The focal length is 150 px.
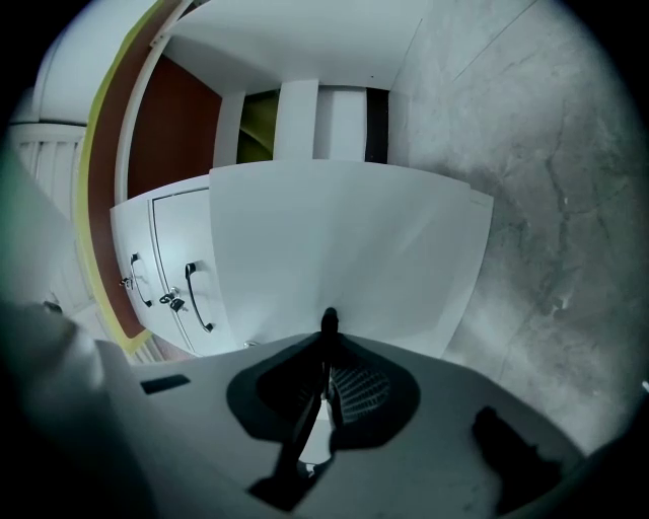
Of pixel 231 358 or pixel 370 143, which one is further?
pixel 370 143

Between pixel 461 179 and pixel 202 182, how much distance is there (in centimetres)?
34.2

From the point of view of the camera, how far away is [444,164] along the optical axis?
204mm

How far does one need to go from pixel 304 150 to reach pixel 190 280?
53.0 centimetres

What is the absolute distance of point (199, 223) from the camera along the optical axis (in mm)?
149

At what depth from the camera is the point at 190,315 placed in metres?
0.198

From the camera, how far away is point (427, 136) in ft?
0.792

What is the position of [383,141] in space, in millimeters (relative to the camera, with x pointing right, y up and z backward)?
(220, 470, -499)

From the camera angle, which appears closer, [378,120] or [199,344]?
[199,344]

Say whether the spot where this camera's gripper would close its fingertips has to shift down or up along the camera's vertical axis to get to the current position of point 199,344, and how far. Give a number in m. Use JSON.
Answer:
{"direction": "down", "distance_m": 0.109}

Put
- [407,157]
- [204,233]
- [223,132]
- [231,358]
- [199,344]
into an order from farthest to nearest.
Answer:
1. [223,132]
2. [407,157]
3. [199,344]
4. [204,233]
5. [231,358]

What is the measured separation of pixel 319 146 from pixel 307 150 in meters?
0.076

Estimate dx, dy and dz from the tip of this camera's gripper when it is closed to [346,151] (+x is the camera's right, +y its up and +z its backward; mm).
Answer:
(78, 478, -420)

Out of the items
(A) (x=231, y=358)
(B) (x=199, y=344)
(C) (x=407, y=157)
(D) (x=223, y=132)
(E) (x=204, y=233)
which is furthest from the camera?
(D) (x=223, y=132)

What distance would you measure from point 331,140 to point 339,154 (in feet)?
0.226

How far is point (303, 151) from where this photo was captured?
0.475m

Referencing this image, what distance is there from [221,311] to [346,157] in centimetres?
62.9

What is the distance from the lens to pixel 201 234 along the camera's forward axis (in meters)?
0.153

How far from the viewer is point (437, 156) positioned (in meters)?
0.221

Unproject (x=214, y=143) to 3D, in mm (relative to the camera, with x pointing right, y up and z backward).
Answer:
(-488, 499, -470)

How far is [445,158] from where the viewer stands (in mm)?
199

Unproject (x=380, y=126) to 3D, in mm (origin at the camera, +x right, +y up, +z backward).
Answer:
(210, 536, -480)

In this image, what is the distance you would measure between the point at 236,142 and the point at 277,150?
0.202 m

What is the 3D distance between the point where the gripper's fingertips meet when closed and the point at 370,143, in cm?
67.0

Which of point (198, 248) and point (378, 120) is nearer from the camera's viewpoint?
point (198, 248)

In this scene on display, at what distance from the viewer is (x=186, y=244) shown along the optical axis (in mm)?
159

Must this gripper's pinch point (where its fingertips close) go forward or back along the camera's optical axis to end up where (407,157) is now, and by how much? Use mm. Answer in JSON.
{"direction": "forward", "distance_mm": 248}
